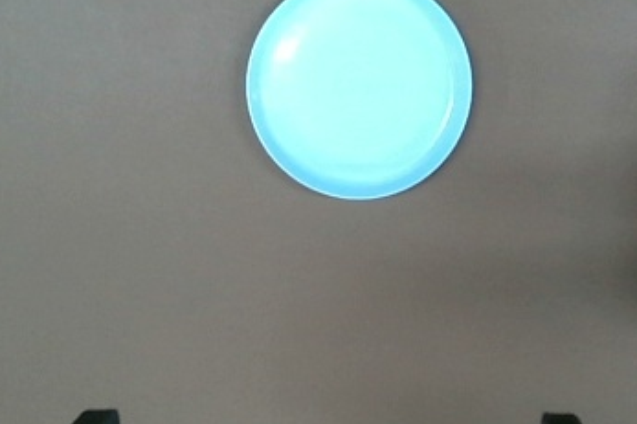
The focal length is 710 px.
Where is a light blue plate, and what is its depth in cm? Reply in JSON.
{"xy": [358, 70], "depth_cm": 59.8}
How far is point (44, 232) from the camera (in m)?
0.61
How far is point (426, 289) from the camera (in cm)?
63.2
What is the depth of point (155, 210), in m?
0.61
